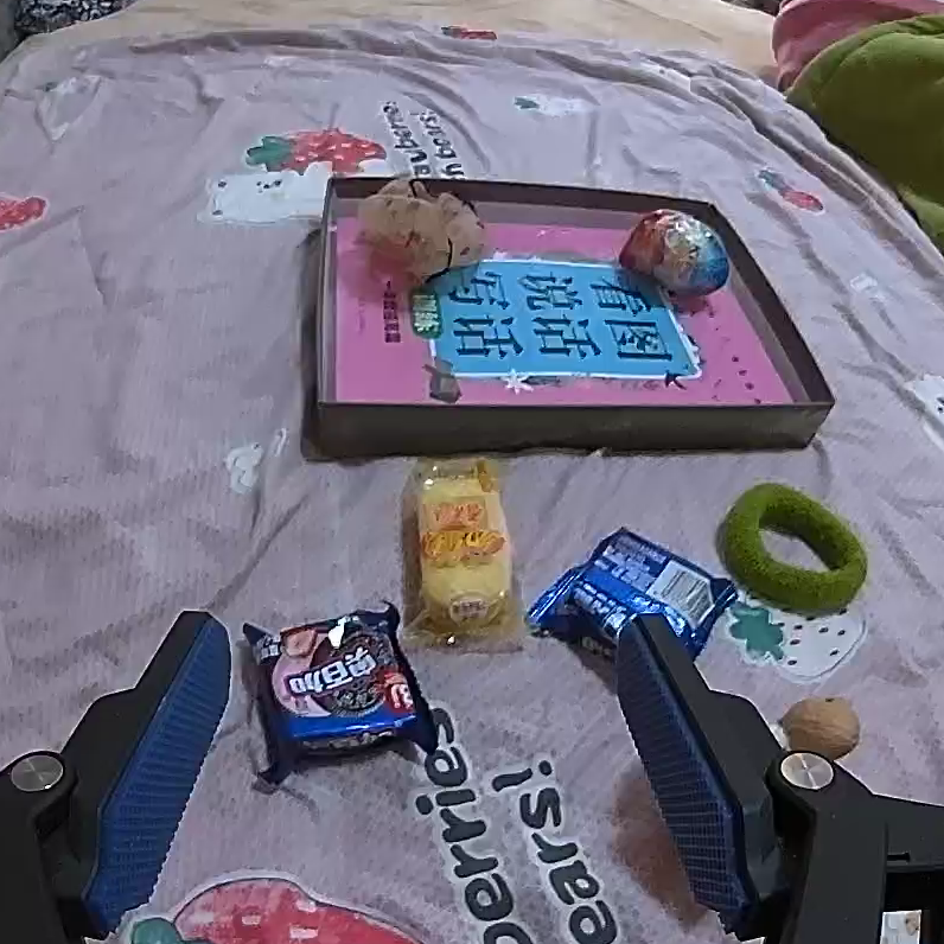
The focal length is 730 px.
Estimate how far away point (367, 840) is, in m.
0.237
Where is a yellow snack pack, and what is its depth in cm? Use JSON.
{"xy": [460, 550], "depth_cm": 31.2}
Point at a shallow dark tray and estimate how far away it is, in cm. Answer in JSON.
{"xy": [567, 432], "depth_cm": 38.4}
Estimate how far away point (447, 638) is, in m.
0.300
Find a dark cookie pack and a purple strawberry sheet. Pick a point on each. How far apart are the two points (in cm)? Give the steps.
Dark cookie pack: at (338, 687), depth ≈ 26.2 cm
Purple strawberry sheet: at (63, 382), depth ≈ 38.1 cm
Offset across the image ≈ 21.5 cm
Depth offset = 38.1 − 26.2 = 11.9 cm
Distance = √(offset across the image² + depth offset²) = √(21.5² + 11.9²) = 24.6 cm
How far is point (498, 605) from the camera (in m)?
0.295
